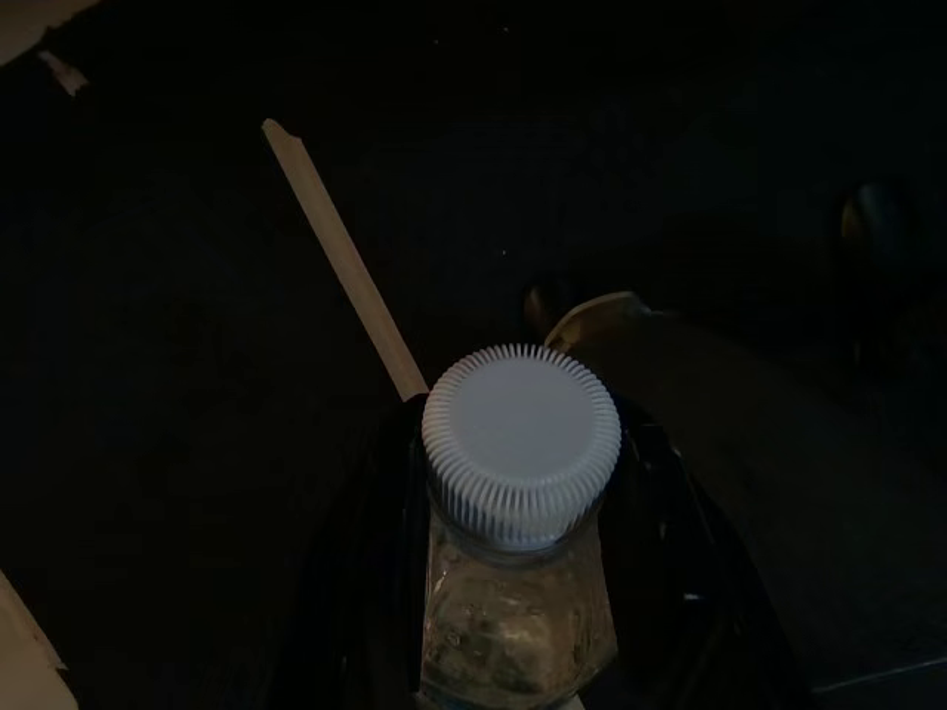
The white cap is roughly 2.8cm across.
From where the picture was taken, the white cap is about 8.3cm away.
